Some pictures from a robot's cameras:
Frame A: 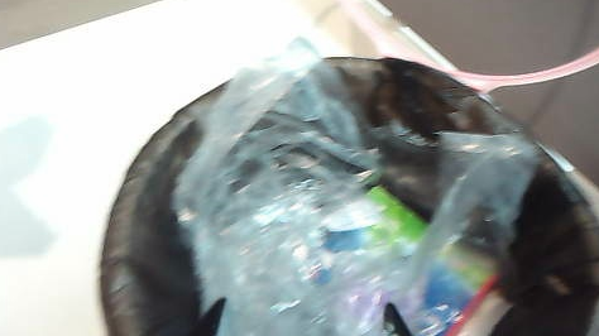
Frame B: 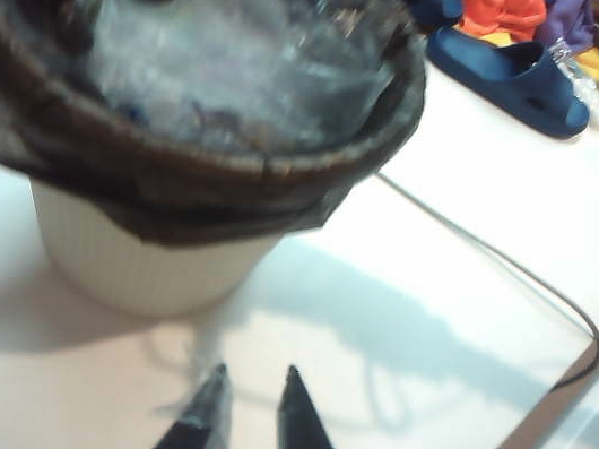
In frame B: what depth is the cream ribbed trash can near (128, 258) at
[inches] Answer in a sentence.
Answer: The distance from the camera to the cream ribbed trash can near (128, 258) is 12.8 in.
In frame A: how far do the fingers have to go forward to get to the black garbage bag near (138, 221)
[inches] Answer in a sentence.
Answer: Counting only the direction the gripper points, the black garbage bag near (138, 221) is ahead of the jaw tips by 5.5 in.
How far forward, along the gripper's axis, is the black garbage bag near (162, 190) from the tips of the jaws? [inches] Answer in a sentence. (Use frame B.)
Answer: Only counting the approach direction, the black garbage bag near (162, 190) is forward of the fingertip plane by 4.9 in.
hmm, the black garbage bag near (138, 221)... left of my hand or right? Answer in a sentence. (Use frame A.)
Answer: Relative to the gripper, the black garbage bag near (138, 221) is on the left.
